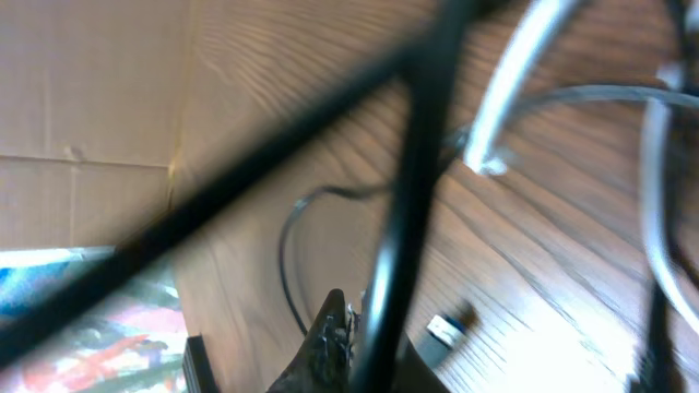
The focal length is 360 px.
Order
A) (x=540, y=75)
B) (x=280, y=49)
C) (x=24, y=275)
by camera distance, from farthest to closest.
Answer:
(x=24, y=275)
(x=280, y=49)
(x=540, y=75)

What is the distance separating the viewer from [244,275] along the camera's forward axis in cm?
41.6

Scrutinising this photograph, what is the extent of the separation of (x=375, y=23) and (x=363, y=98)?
2.00 inches

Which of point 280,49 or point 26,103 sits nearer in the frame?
point 280,49

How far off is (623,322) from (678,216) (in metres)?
0.040

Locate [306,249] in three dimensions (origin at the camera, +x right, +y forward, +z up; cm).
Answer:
(-3.4, 30.1, -4.6)

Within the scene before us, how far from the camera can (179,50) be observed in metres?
0.688

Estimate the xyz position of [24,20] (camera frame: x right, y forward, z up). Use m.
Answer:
(-0.513, 0.562, 0.279)

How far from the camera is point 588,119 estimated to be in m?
0.133

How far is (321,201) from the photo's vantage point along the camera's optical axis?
0.284 metres

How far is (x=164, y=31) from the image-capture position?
0.660 m

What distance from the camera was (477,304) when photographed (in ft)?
0.548

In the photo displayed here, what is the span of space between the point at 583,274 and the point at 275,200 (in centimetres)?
27.4

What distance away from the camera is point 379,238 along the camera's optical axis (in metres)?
0.225

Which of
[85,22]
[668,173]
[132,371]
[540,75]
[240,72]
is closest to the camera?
[668,173]

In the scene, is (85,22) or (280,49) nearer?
(280,49)

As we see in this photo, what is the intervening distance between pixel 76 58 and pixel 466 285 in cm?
74.8

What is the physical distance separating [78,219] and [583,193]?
894 millimetres

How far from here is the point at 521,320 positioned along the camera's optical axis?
150 millimetres

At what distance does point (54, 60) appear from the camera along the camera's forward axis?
0.601 meters

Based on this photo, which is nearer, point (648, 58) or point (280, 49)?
point (648, 58)

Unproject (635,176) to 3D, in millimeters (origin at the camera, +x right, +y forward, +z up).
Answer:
(99, 120, 6)

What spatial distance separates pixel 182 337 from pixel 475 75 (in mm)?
1112
